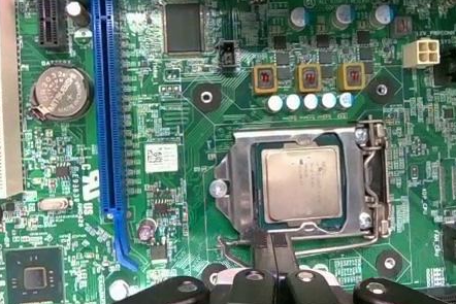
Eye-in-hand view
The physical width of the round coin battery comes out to 2.3 cm.
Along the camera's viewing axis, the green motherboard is 17.2 cm out.
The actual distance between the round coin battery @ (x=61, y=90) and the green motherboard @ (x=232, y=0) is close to 7.8 cm.
